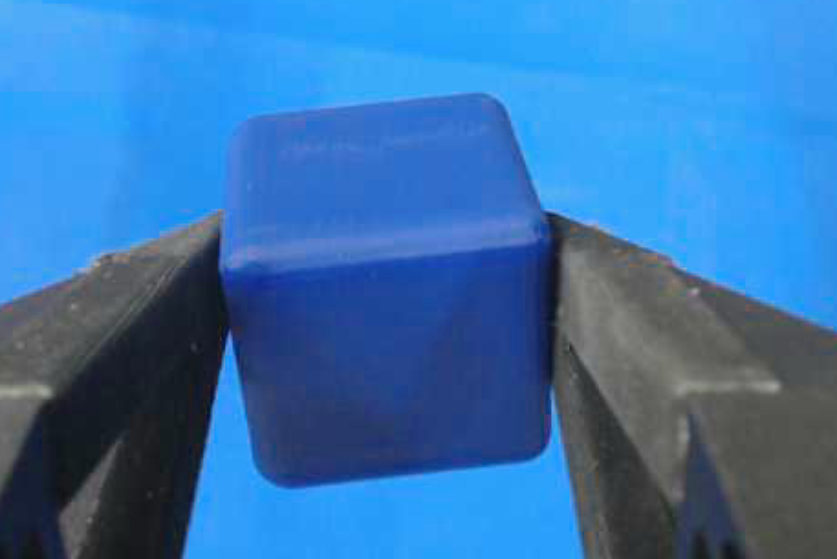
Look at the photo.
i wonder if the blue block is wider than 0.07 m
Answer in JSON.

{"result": false}

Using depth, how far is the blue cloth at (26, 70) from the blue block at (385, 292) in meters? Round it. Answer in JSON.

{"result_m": 0.42}

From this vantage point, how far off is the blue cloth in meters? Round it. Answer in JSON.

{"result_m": 0.51}

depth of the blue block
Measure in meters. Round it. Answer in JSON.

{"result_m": 0.13}

